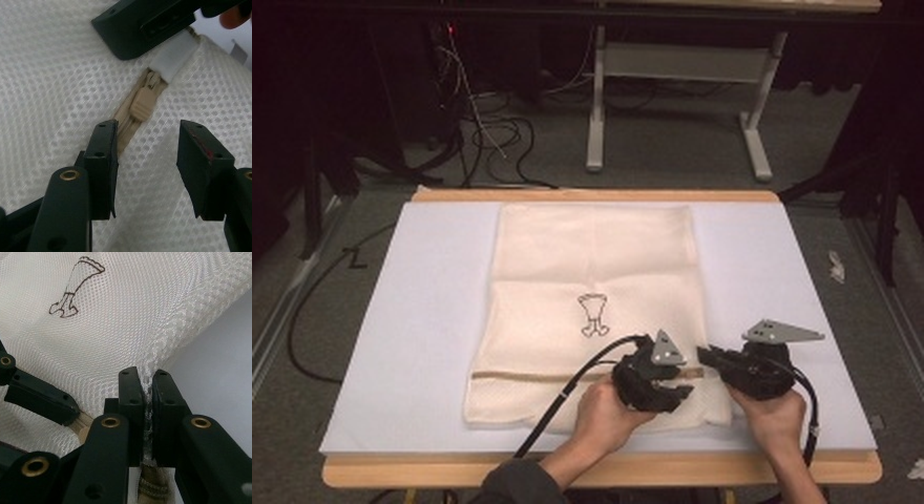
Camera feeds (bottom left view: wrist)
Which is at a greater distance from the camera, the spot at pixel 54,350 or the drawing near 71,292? The drawing near 71,292
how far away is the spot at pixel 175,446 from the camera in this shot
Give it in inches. 3.1 in
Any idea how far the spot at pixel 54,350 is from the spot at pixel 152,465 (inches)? 5.8 in
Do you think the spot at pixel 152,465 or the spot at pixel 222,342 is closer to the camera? The spot at pixel 152,465
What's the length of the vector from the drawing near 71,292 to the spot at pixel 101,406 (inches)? 6.2 in
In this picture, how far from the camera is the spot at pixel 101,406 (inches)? 5.1 in
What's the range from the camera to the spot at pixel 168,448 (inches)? 3.1 in
